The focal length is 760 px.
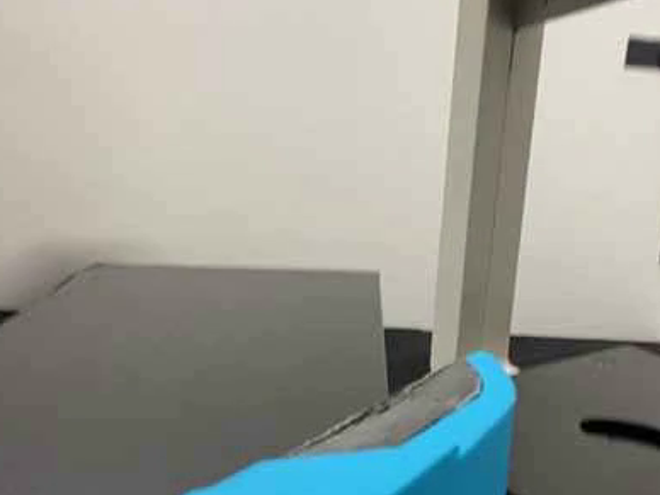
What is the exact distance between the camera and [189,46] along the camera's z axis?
3.256 ft

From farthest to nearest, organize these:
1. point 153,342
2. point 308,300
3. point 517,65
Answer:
point 308,300 > point 153,342 > point 517,65

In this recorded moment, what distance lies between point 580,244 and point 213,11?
1.815 feet

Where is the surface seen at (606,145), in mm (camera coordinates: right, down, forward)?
(355, -132, 965)

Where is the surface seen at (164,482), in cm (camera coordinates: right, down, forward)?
(-7.1, 10.1, 33.7)

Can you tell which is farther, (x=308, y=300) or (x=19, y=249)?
(x=19, y=249)

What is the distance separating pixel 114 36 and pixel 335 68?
27.5cm

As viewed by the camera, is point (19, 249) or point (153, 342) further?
point (19, 249)

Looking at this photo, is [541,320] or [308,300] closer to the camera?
[308,300]

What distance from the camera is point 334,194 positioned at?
1.014 meters

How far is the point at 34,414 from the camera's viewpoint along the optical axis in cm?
40.0

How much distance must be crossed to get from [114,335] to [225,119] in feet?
1.751

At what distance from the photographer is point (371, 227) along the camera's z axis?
3.337ft

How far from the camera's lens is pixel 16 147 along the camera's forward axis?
104.5 cm

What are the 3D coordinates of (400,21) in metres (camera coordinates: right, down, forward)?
(0.088, -0.279, 0.958)

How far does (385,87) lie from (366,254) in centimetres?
21.8

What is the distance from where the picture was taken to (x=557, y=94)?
95.9cm

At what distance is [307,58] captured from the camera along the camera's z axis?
98.0 centimetres

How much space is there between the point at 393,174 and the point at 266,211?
0.576 ft

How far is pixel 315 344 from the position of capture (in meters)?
0.519

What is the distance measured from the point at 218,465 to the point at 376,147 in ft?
2.266

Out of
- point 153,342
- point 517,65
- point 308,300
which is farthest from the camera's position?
point 308,300

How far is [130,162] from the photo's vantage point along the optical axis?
103.2cm
